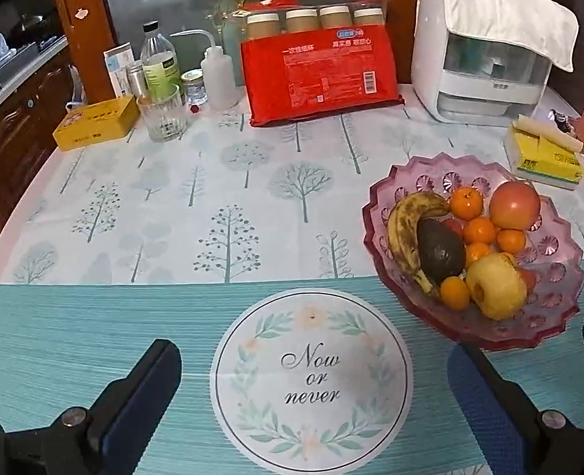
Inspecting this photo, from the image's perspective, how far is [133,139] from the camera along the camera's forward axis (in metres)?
0.631

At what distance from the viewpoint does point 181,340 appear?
1.191ft

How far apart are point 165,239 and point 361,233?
260mm

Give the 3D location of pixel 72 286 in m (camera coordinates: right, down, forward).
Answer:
(-0.304, 0.064, 0.415)

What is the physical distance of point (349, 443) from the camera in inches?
11.19

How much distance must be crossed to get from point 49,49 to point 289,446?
80.97 inches

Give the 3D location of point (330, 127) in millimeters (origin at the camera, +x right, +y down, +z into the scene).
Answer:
(67, -196, 602)

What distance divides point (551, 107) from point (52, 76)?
11.135ft

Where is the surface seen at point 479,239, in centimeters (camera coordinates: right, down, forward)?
(22.7, 0.1, 38.5)

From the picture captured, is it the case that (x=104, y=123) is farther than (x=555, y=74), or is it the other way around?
(x=555, y=74)

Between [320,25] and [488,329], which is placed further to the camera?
[320,25]

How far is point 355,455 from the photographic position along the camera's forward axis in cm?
27.6

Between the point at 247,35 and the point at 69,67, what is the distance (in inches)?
65.41

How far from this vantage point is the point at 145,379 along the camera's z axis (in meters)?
0.089

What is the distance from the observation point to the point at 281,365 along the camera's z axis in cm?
34.0

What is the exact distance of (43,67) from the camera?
1.305 meters

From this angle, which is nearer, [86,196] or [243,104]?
[86,196]

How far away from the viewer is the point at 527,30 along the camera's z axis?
413mm

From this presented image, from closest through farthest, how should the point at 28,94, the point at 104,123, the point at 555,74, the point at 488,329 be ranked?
the point at 488,329
the point at 104,123
the point at 28,94
the point at 555,74

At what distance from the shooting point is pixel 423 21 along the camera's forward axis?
522 millimetres

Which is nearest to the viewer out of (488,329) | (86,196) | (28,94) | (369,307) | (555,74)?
(488,329)

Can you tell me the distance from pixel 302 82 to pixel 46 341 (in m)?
0.558

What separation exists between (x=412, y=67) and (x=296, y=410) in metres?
0.651
